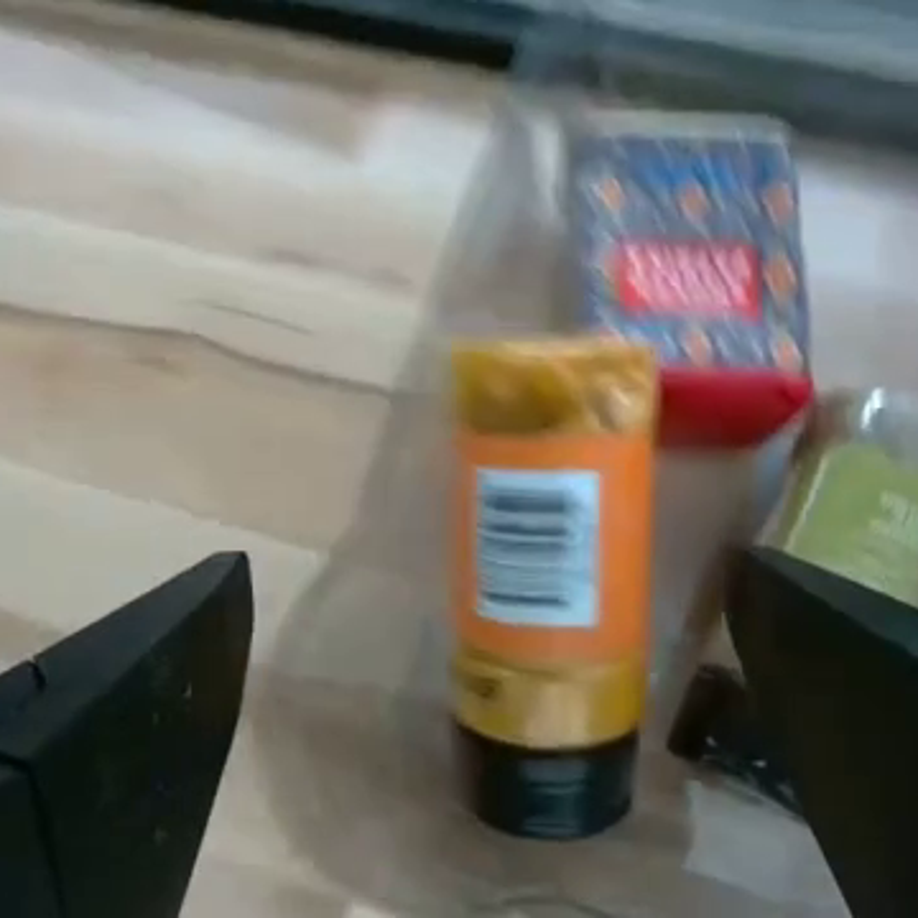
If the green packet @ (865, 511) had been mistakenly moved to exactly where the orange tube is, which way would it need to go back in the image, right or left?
right
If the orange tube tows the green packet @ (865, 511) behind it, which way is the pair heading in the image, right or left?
left
